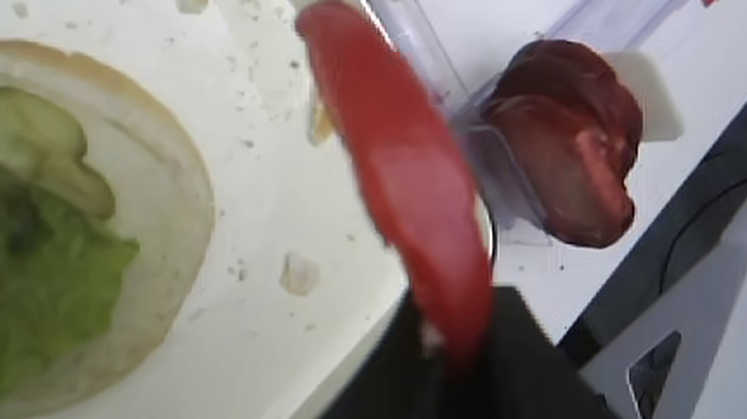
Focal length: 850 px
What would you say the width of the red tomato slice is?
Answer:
13 millimetres.
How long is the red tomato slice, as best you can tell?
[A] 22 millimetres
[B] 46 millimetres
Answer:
[B]
